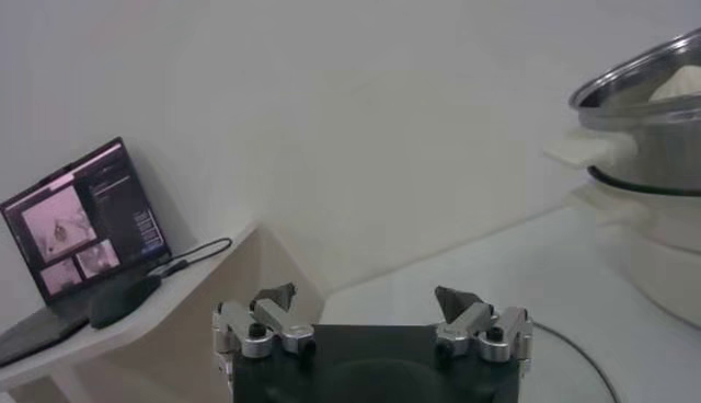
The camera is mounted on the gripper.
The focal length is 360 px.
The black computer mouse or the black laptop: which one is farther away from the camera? Probably the black laptop.
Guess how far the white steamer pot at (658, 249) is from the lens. Estimated at 31.5 centimeters.
